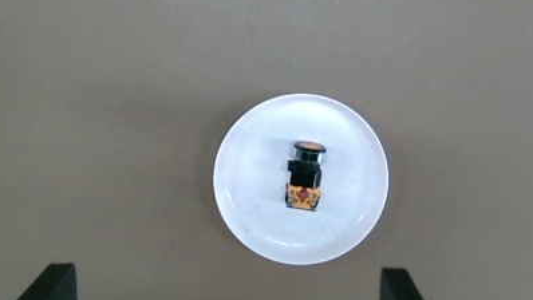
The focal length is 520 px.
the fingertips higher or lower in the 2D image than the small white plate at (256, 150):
lower
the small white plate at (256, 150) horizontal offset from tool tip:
right: 3 mm
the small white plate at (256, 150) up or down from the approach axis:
down
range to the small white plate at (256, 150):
561 mm
